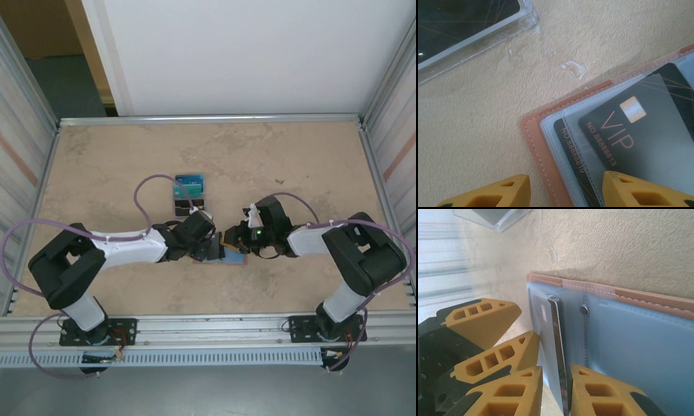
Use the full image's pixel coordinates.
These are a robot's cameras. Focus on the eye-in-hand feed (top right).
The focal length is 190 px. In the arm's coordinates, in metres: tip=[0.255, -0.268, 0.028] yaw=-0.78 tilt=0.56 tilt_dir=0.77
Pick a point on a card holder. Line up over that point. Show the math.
Card holder: pixel (536, 151)
Where the gripper would land: (565, 177)
Gap right in the picture ≈ -0.016 m
Gap up in the picture ≈ 0.014 m
Picture right, in the arm's axes = (cos(yaw), sin(yaw)) = (cos(-0.78), sin(-0.78)) = (0.711, -0.703)
Picture up, in the arm's axes = (-sin(yaw), cos(yaw)) = (0.703, 0.711)
Move = gap right * picture right + gap up * picture up = -0.016 * (0.711, -0.703) + 0.014 * (0.703, 0.711) = (-0.002, 0.021) m
New position = tip + move = (0.255, -0.268) + (-0.002, 0.021) = (0.253, -0.247) m
Distance to move = sqrt((-0.002)^2 + 0.021^2) = 0.021 m
Already lined up (within 0.02 m)? 0.021 >= 0.02, so no
